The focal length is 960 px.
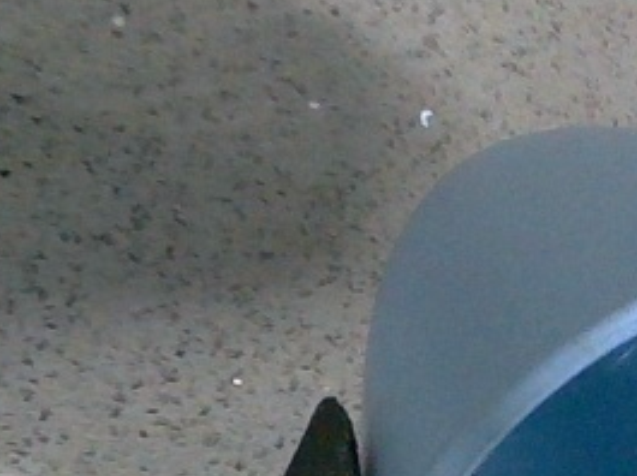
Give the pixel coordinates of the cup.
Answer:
[561,251]

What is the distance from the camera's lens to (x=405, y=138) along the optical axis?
9.89 inches

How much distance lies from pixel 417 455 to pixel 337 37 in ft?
0.576

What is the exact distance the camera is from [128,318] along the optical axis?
8.30 inches

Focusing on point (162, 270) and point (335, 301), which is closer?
point (162, 270)

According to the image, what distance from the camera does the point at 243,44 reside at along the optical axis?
22.5cm

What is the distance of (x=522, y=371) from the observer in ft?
0.235

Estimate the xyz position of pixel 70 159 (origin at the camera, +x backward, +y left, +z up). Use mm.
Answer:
(-203, 53, 17)

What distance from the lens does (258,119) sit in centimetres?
22.7

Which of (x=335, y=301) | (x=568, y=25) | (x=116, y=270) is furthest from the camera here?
(x=568, y=25)

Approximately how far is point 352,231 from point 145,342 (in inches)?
2.41

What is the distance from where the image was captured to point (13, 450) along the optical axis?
0.197 meters

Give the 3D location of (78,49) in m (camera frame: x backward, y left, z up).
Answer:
(-0.203, 0.051, 0.040)

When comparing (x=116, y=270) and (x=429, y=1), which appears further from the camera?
(x=429, y=1)

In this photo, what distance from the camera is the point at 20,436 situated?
197 millimetres

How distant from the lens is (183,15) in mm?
216

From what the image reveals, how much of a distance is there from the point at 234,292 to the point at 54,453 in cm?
5.5

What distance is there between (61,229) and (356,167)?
0.257ft
